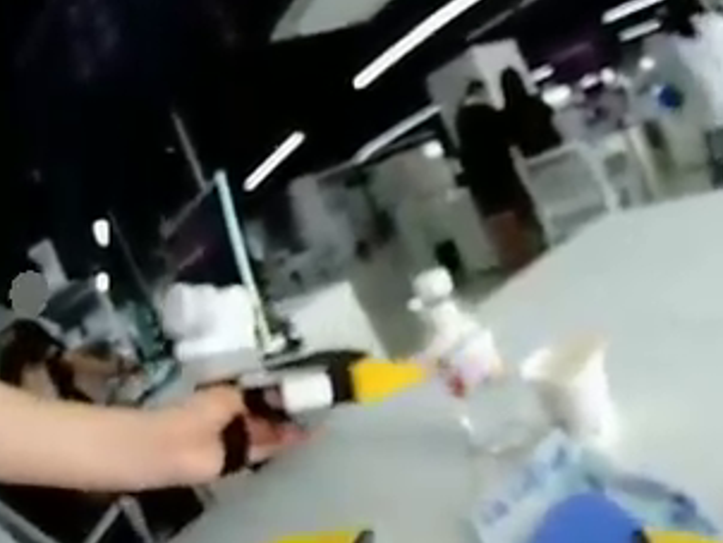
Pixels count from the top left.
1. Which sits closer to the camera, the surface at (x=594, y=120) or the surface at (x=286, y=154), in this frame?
I'd say the surface at (x=594, y=120).
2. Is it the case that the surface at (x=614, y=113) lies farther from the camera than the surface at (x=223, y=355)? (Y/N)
Y.
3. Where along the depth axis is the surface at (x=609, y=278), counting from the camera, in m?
0.73 metres or so.
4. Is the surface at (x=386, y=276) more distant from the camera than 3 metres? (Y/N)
Y.
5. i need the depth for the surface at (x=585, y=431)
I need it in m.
Close to 0.37 metres.
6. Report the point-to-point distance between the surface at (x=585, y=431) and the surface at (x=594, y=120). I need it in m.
Just about 3.48 metres.
